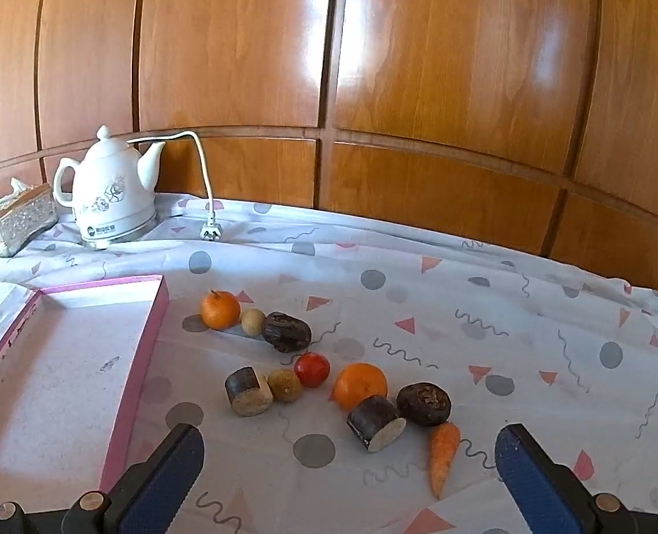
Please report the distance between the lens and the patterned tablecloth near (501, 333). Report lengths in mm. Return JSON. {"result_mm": 368}
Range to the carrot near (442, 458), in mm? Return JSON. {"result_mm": 212}
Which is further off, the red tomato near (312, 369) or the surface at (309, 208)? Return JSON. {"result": "surface at (309, 208)"}
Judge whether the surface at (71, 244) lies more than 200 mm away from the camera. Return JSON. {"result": true}
